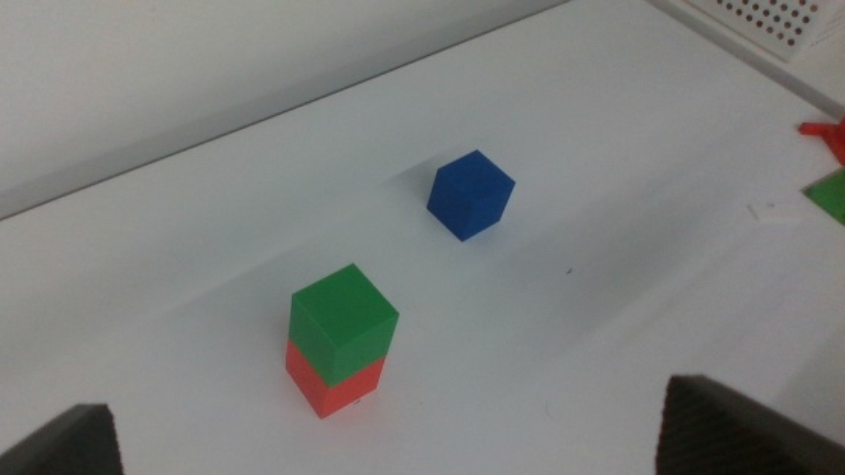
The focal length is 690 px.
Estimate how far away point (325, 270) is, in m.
0.570
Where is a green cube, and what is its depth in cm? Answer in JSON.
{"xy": [344, 316], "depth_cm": 42.7}
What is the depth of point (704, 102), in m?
0.773
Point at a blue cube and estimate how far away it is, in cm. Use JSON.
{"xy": [471, 184], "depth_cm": 59.2}
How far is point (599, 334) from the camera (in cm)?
56.1
